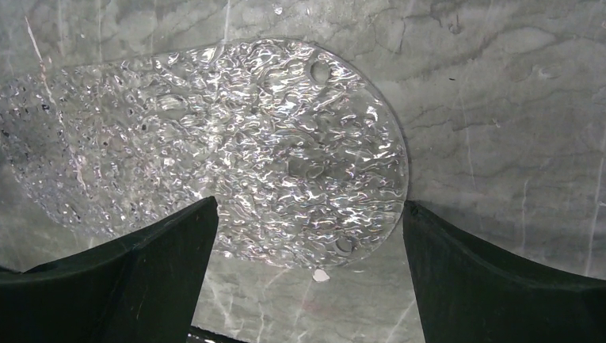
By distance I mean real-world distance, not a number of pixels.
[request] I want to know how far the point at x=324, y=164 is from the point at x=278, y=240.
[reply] roughly 0.056m
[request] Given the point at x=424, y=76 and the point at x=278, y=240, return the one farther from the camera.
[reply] I'd go with the point at x=278, y=240.
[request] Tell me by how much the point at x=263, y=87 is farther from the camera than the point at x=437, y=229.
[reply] Just about 0.052m.
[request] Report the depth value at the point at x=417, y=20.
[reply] About 0.120m from the camera.
